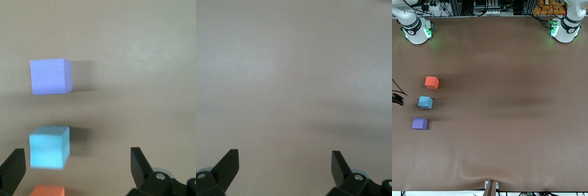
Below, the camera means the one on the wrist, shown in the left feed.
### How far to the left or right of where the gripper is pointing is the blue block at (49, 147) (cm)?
Estimate: 5.4 centimeters left.

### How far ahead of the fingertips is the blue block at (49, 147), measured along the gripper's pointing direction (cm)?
Still 12.4 centimeters.

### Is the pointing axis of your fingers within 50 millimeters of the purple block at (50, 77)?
Nope.

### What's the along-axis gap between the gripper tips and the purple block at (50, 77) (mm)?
152 millimeters ahead.

